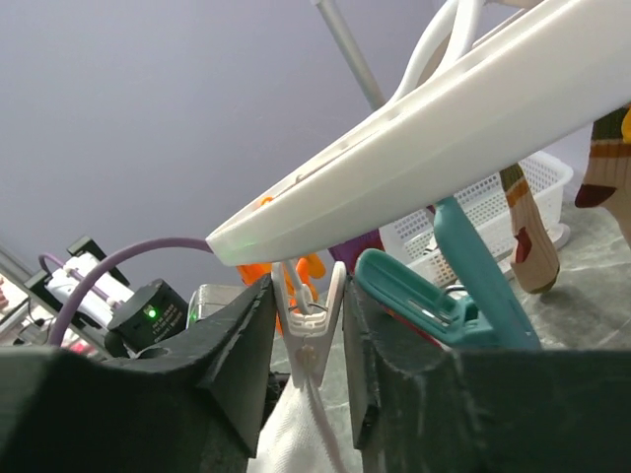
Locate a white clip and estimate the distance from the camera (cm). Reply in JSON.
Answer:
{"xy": [311, 330], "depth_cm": 14.3}

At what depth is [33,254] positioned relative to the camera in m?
0.819

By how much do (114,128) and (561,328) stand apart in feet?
2.790

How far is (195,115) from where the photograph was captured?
2.552ft

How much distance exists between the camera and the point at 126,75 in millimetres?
729

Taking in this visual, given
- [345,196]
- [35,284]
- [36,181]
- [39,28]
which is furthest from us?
[36,181]

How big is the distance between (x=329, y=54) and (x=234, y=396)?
0.813 meters

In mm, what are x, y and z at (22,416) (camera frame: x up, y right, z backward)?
(-14, -24, -30)

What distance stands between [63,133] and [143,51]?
0.225 m

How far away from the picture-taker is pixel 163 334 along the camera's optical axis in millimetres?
299

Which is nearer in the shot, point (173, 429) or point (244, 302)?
point (173, 429)

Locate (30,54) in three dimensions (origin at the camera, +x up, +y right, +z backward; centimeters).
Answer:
(32.3, -52.6, -68.9)

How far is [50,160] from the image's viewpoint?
29.90 inches

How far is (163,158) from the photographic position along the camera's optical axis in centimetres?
79.7

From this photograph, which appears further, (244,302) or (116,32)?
(116,32)

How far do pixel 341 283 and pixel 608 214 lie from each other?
27.60 inches

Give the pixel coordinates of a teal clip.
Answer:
(444,296)

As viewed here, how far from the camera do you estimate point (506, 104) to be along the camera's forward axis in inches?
3.35

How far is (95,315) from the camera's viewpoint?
0.429 m
